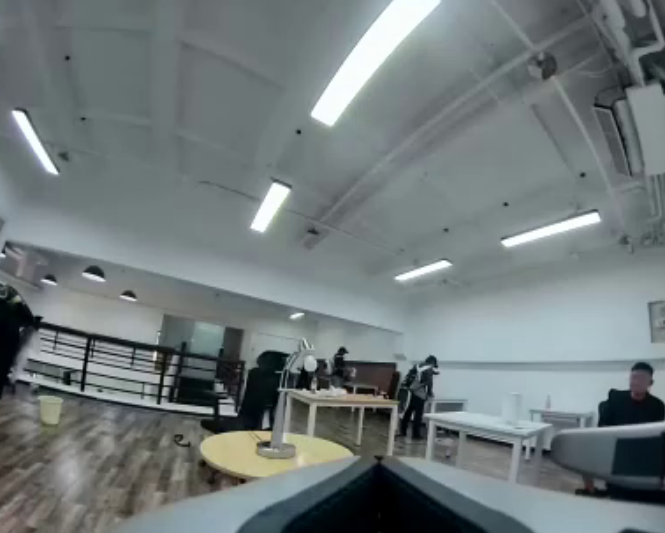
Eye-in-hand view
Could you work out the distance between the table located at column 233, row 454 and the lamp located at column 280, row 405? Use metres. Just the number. 0.26
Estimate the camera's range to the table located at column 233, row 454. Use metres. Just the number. 0.80
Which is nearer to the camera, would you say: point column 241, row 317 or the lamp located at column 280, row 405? lamp located at column 280, row 405
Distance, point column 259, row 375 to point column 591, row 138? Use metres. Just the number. 3.76
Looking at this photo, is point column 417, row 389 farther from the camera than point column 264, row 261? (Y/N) N.
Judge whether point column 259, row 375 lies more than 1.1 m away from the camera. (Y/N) Y.
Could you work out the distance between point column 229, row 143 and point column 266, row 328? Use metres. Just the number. 4.35
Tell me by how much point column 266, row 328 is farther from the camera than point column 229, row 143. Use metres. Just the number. 2.91
